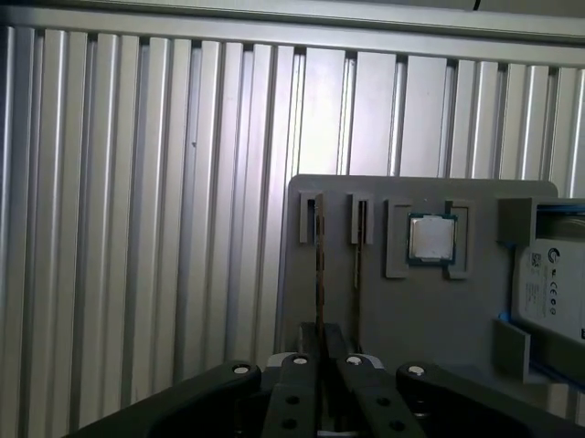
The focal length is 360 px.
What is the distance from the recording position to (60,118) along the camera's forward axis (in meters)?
0.273

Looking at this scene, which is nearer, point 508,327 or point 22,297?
point 508,327

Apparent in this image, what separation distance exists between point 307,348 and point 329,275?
0.138m

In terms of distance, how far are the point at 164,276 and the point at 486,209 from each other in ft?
0.817

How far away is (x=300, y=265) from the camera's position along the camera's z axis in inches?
10.69

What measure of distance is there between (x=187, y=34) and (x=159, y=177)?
11.1cm

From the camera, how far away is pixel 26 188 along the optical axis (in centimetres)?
27.4

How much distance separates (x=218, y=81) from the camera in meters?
0.274

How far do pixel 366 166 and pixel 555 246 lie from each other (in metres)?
0.134

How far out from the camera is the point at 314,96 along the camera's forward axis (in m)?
0.274

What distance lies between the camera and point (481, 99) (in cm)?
27.4

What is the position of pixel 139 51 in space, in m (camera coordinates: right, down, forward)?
(-0.118, -0.132, 0.274)

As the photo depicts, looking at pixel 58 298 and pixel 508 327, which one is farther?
pixel 58 298

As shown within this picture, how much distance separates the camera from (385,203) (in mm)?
264

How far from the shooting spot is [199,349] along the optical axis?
278mm

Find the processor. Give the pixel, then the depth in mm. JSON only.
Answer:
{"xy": [430, 239], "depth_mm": 259}

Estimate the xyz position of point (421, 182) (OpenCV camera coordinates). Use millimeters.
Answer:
(96, -31, 269)
